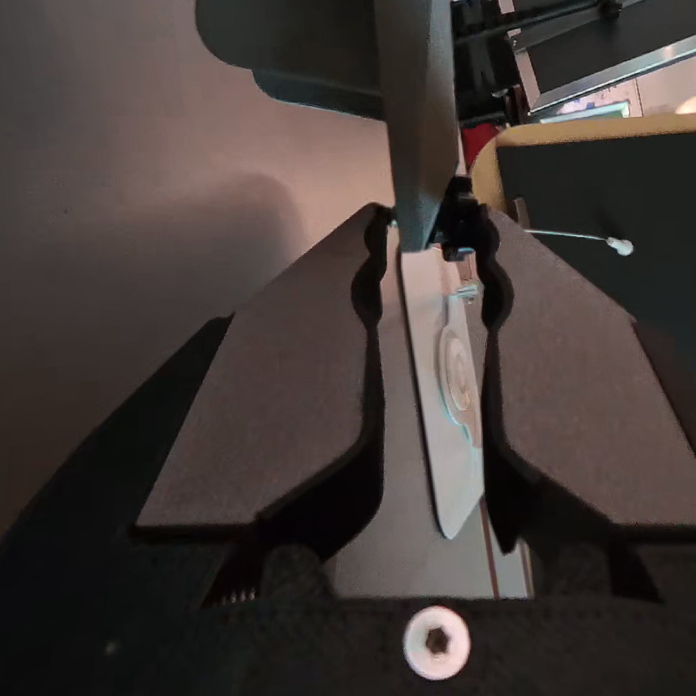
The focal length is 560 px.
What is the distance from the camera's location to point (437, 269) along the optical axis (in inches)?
19.12

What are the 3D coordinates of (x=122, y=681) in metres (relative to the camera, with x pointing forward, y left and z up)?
(0.056, 0.018, -0.027)

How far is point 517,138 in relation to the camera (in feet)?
1.099

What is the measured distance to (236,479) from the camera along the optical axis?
74 millimetres

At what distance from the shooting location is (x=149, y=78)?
201 mm

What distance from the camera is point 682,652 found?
50 mm

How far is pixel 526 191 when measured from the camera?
13.14 inches

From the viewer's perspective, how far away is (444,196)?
0.434 feet

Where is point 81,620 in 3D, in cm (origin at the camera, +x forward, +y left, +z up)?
(6.5, 2.5, -2.5)

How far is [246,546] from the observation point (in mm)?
69

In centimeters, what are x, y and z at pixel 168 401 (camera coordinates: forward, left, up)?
(8.6, 2.4, -0.6)

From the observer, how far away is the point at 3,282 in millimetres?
153
